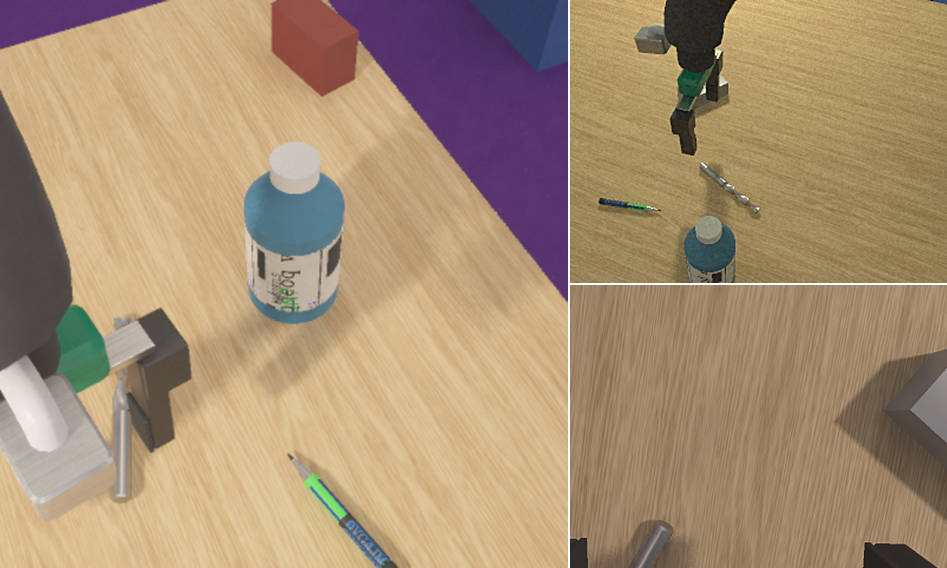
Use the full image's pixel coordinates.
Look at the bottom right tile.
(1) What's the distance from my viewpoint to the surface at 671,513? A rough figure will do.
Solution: 0.20 m.
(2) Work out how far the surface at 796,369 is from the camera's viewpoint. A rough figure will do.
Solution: 0.21 m.
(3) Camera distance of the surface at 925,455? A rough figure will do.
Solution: 0.22 m.
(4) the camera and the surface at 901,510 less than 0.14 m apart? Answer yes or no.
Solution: No.
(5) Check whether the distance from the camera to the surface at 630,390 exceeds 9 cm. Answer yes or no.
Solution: Yes.
